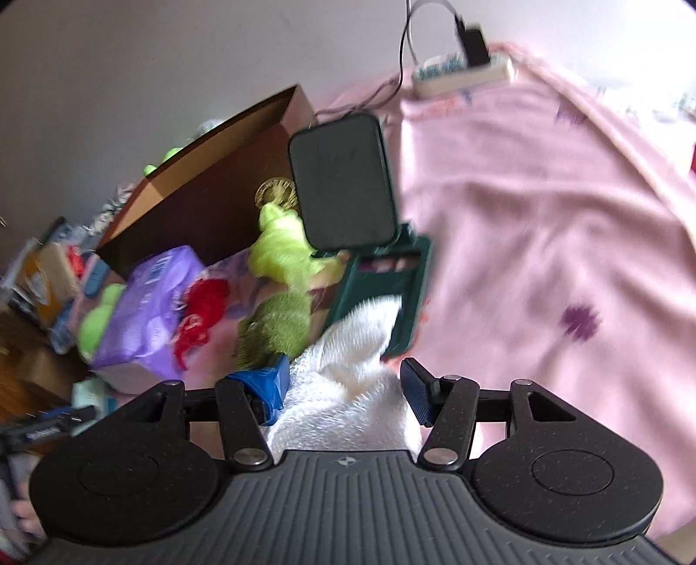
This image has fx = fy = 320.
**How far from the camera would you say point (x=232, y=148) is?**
Roughly 47.7 cm.

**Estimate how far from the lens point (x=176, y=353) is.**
The camera is 27.0 cm from point (x=176, y=353).

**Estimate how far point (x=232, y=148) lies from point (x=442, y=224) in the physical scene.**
Just about 38.5 cm.

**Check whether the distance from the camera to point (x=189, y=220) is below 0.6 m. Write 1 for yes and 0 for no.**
1

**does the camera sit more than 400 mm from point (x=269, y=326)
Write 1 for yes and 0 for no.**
0

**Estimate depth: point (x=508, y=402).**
That's 7.8 cm.

